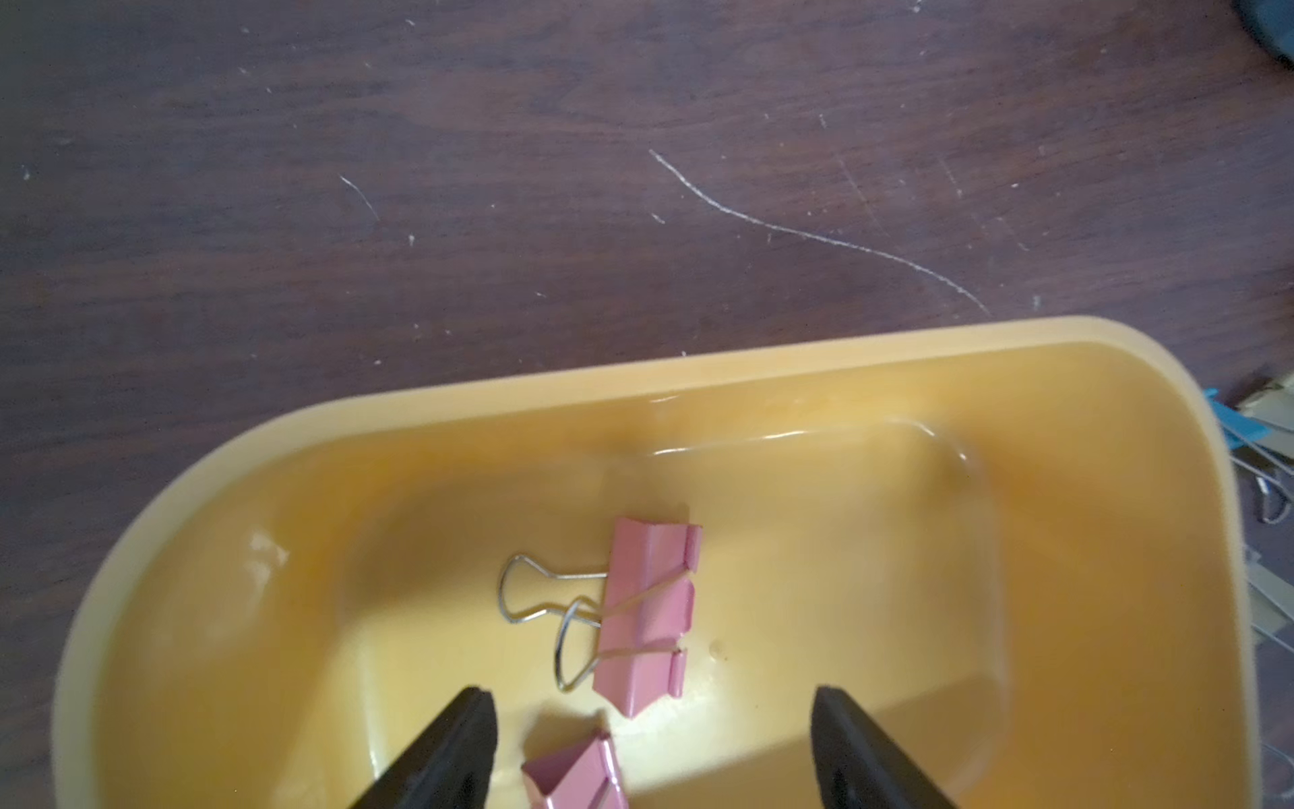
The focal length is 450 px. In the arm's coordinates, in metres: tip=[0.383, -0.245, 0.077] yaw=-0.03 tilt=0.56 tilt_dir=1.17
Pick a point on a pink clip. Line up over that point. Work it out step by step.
Pink clip: at (573, 779)
Spot straight below the gripper: (616, 625)
Error right in the picture ≈ -0.013 m
Error up in the picture ≈ -0.038 m
Picture right, in the arm's axes = (cos(yaw), sin(yaw)) = (cos(-0.03), sin(-0.03)) = (1.000, -0.030)
Picture up, in the arm's axes = (-sin(yaw), cos(yaw)) = (0.030, 1.000)
Move = error right * picture right + error up * picture up = -0.013 * (1.000, -0.030) + (-0.038) * (0.030, 1.000) = (-0.014, -0.038) m
Goal = tip + move = (0.383, -0.245) + (-0.014, -0.038) = (0.369, -0.283) m
Distance to move = sqrt((-0.014)^2 + (-0.038)^2) = 0.040 m
Lined up before the move (within 0.02 m)? 0.040 >= 0.02, so no
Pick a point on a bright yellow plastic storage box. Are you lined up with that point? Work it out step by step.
Bright yellow plastic storage box: at (959, 498)
Spot straight below the gripper: (616, 625)
Error right in the picture ≈ 0.130 m
Error up in the picture ≈ 0.033 m
Picture right, in the arm's axes = (cos(yaw), sin(yaw)) = (cos(-0.03), sin(-0.03)) = (1.000, -0.030)
Picture up, in the arm's axes = (-sin(yaw), cos(yaw)) = (0.030, 1.000)
Move = error right * picture right + error up * picture up = 0.130 * (1.000, -0.030) + 0.033 * (0.030, 1.000) = (0.131, 0.029) m
Goal = tip + move = (0.383, -0.245) + (0.131, 0.029) = (0.514, -0.216) m
Distance to move = sqrt(0.131^2 + 0.029^2) = 0.134 m
Lined up (within 0.02 m)? 0.134 >= 0.02, so no
